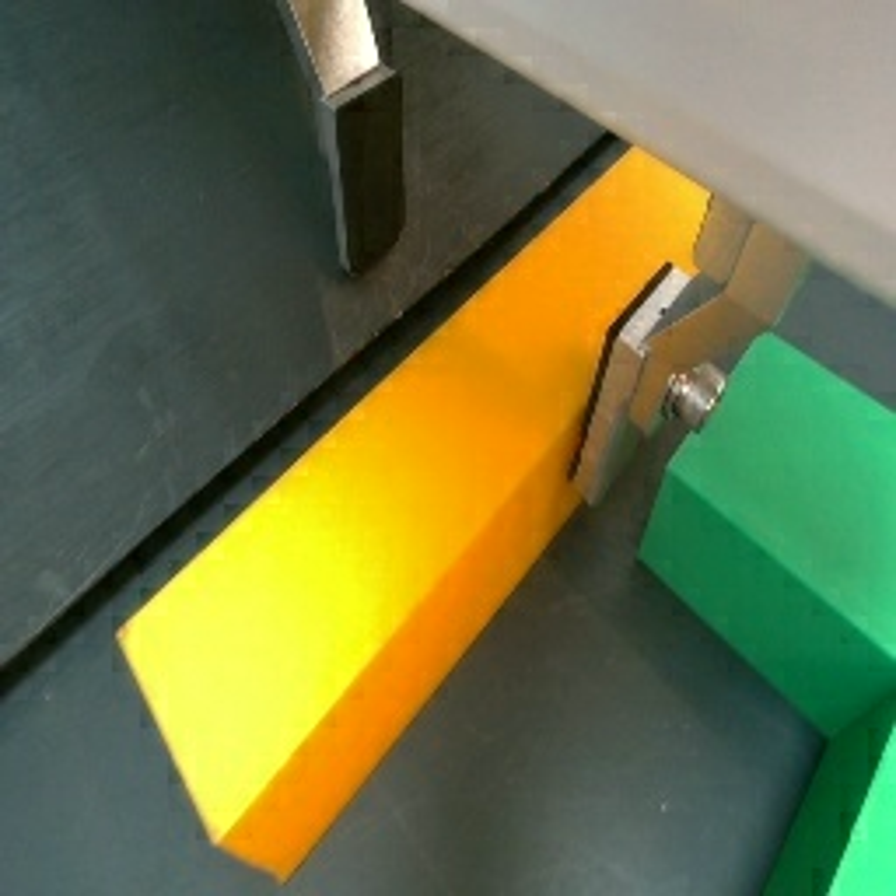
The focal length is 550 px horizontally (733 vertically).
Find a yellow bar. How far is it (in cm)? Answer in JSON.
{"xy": [295, 649], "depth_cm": 9.7}
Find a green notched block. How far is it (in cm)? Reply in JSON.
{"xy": [775, 519], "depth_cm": 11.0}
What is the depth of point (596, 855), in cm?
11.1
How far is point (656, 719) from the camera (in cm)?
12.3
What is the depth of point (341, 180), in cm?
14.1
